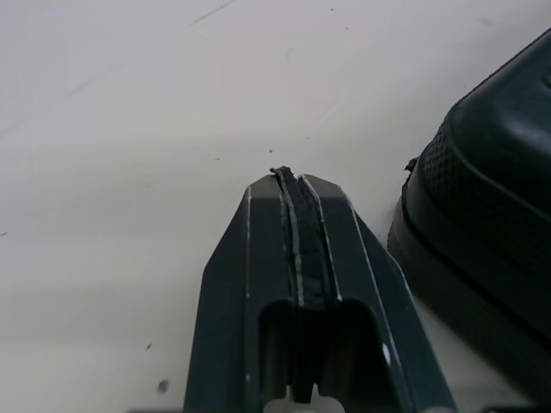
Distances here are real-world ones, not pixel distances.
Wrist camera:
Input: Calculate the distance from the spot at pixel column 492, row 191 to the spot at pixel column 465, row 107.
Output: 2 cm.
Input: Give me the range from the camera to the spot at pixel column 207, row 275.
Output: 6 cm.
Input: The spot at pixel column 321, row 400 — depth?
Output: 7 cm.
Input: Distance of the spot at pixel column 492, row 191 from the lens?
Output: 7 cm.
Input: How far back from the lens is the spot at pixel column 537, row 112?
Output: 8 cm.
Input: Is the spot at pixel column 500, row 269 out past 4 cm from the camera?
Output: Yes.
